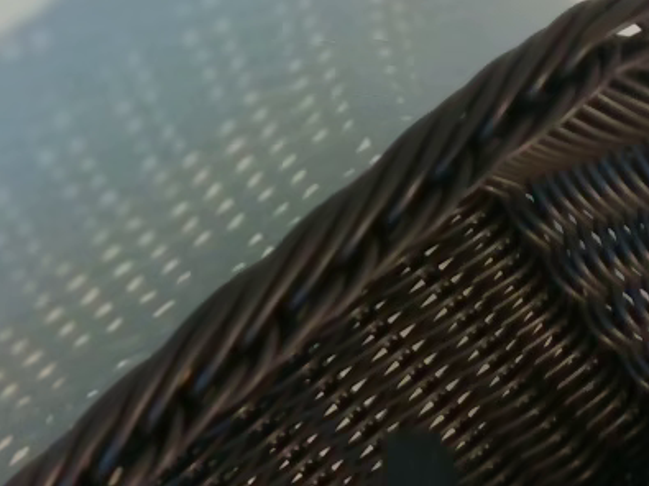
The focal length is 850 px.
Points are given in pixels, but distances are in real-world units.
(1) I'm wondering how far pixel (171,151) is from pixel (234,161).
Solution: 2.0 cm
(2) How much more remote from the camera is pixel (524,291) than pixel (50,10)?
Solution: 6.1 cm
(3) What distance is pixel (234,161) from the camera at?
Solution: 26.4 cm
